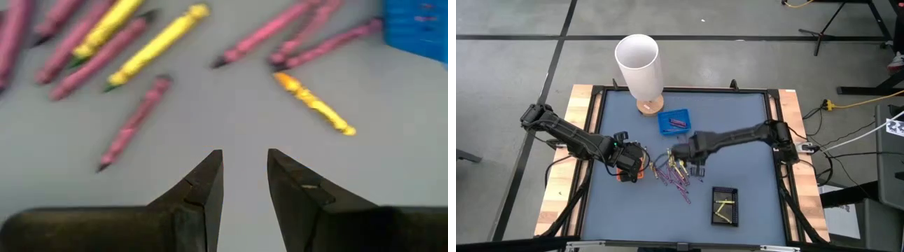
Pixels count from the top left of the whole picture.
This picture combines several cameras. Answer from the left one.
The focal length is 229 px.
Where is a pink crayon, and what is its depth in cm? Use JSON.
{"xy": [133, 122], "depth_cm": 16.9}
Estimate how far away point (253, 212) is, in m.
0.219
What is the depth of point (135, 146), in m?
0.179
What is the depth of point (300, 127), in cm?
19.9
